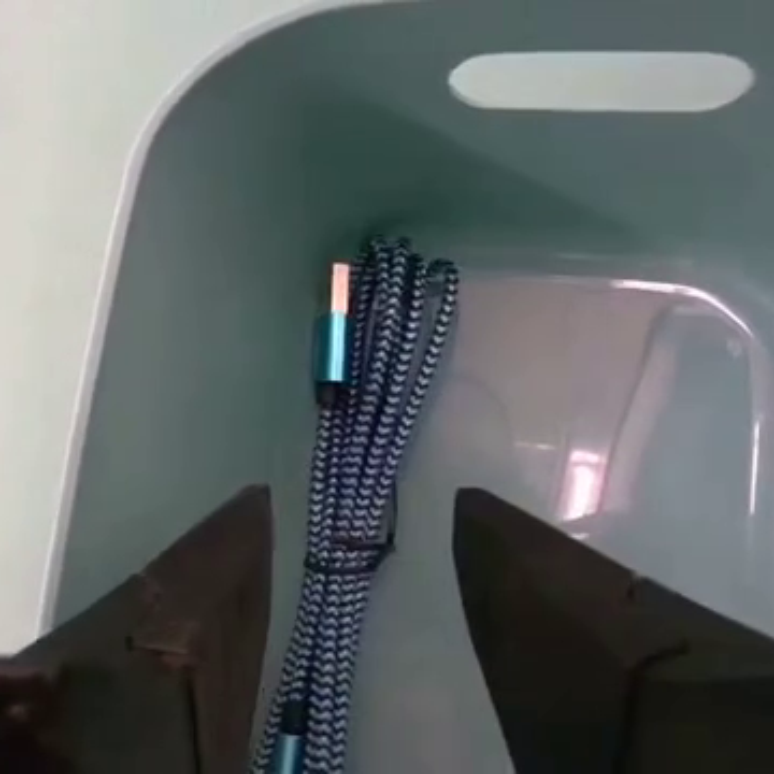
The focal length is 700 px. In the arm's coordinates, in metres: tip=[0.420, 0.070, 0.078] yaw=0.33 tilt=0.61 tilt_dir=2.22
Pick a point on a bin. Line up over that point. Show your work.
Bin: pixel (710, 390)
Going straight down, the gripper lands at: (405, 530)
Error right in the image ≈ 0.073 m
Error up in the image ≈ 0.032 m
Image right, in the arm's axes = (cos(yaw), sin(yaw)) = (cos(0.33), sin(0.33)) = (0.946, 0.324)
Image up, in the arm's axes = (-sin(yaw), cos(yaw)) = (-0.324, 0.946)
Move = error right · image right + error up · image up = 0.073 · (0.946, 0.324) + 0.032 · (-0.324, 0.946) = (0.059, 0.054) m
Goal = tip + move = (0.420, 0.070) + (0.059, 0.054) = (0.479, 0.124) m
Length of the move = √(0.059² + 0.054²) = 0.080 m
Lined up before the move (within 0.02 m)? 0.080 ≥ 0.02, so no
